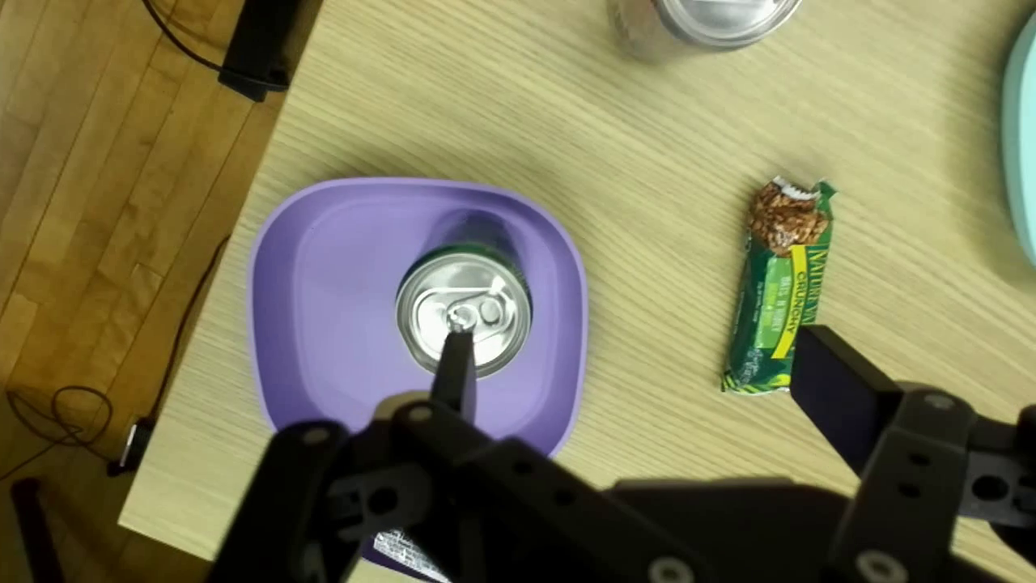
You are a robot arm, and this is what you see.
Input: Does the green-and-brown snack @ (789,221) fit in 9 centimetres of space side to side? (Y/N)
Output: Y.
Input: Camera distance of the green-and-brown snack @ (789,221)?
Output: It's about 31 centimetres away.
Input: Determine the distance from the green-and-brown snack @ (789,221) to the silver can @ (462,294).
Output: The distance is about 18 centimetres.
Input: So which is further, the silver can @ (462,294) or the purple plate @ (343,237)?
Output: That's the purple plate.
